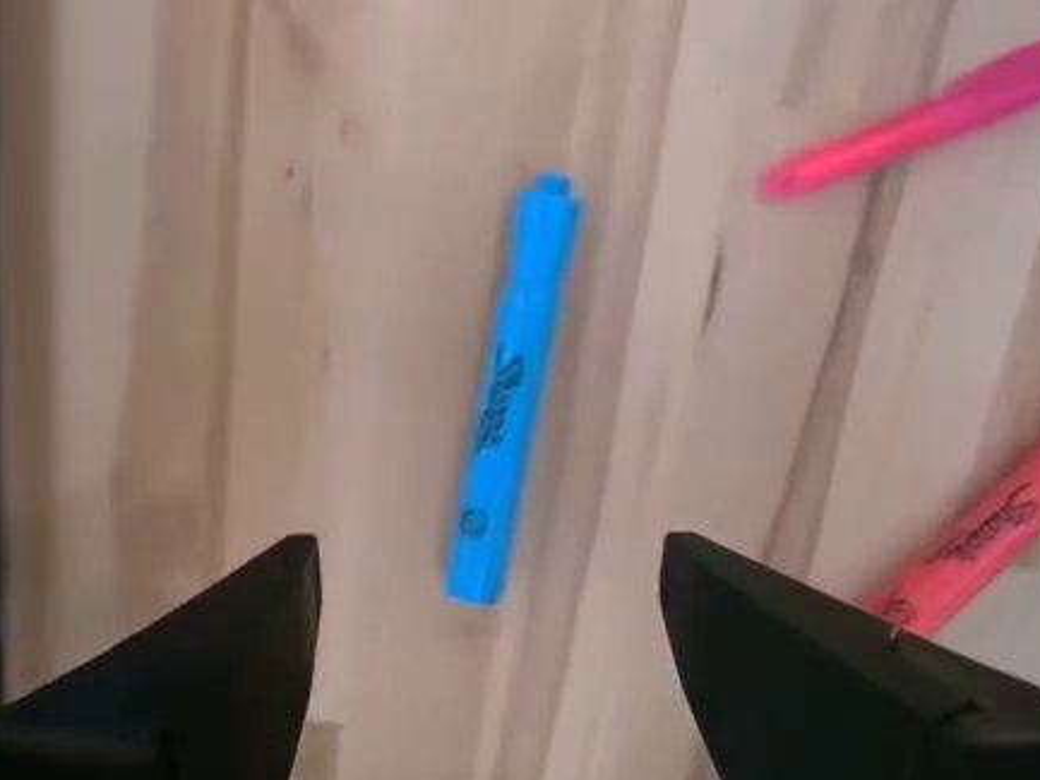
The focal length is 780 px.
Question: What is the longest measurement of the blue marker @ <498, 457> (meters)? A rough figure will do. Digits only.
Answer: 0.12

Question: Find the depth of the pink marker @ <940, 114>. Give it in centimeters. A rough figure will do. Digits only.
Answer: 21

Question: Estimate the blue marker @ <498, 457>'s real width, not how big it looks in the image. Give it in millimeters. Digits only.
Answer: 17

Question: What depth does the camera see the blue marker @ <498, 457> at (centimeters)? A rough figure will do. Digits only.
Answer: 22

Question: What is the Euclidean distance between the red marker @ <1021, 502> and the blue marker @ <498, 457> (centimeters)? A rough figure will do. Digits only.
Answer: 16

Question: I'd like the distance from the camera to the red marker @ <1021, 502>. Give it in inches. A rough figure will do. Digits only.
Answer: 9

